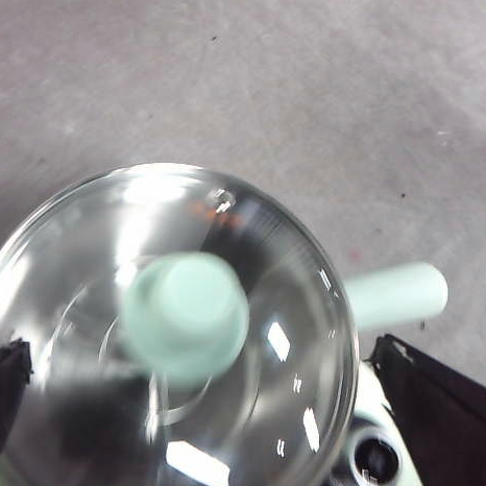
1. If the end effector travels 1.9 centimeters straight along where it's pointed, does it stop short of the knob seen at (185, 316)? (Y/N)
Y
